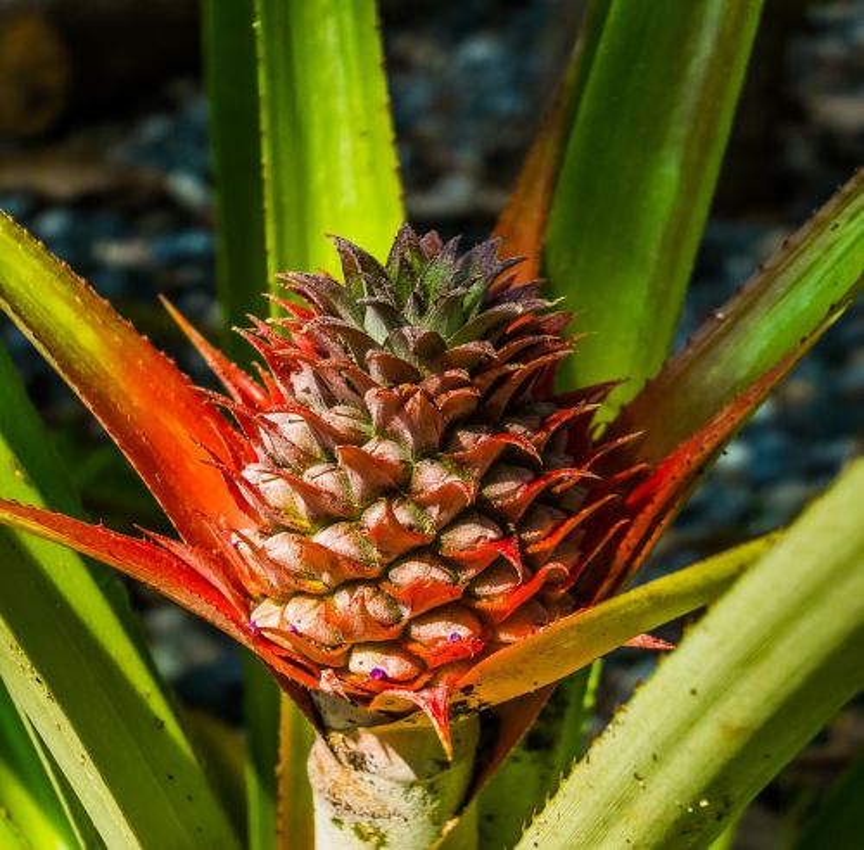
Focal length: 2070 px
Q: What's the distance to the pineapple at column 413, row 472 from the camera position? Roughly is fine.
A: 20 in
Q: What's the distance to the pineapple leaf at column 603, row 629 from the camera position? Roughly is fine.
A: 18 in
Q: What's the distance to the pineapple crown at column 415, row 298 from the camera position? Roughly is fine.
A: 20 in
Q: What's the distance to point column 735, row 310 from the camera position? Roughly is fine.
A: 23 in
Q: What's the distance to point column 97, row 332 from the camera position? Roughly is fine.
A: 22 in
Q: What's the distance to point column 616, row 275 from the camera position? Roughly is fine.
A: 25 in
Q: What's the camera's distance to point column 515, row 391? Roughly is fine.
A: 21 in
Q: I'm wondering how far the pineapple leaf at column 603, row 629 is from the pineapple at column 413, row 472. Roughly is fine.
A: 3 in
